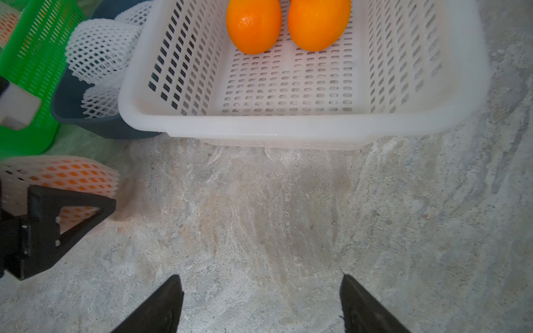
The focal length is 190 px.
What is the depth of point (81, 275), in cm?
24.9
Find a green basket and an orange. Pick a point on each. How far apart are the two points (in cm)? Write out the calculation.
Green basket: at (43, 67), depth ≈ 32.2 cm
Orange: at (252, 16), depth ≈ 23.4 cm
Offset across the image ≈ 36.3 cm
Depth offset = 32.2 − 23.4 = 8.8 cm
Distance = √(offset across the image² + depth offset²) = √(36.3² + 8.8²) = 37.4 cm
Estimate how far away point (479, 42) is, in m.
0.113
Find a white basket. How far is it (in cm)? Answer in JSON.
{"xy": [400, 79], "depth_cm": 16.5}
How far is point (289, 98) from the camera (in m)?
0.247
